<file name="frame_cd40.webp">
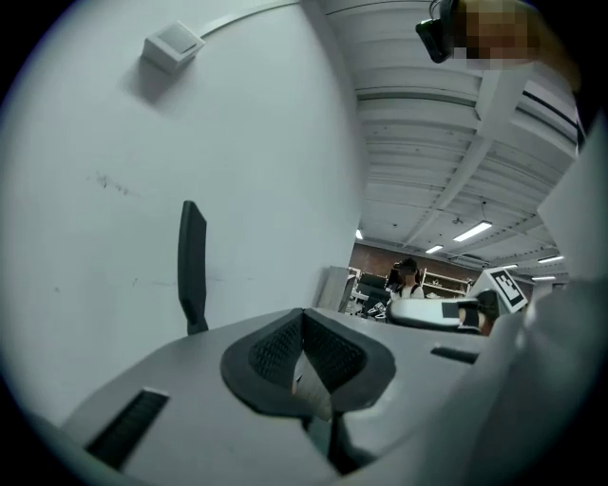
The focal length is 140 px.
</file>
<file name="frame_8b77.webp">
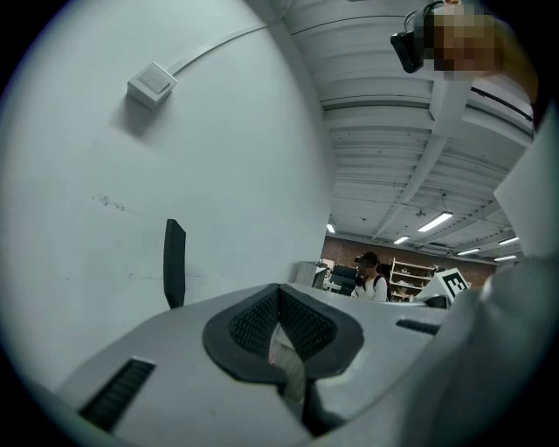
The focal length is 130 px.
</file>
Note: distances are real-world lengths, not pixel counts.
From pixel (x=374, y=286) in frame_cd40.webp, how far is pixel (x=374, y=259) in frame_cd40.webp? 2.70 metres.
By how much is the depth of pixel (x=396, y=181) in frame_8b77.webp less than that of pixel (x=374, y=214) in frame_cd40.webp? 1.73 metres.
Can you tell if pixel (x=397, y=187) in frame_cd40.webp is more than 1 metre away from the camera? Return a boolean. True
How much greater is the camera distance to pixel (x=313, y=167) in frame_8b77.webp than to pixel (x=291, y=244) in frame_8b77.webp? 0.15 metres.
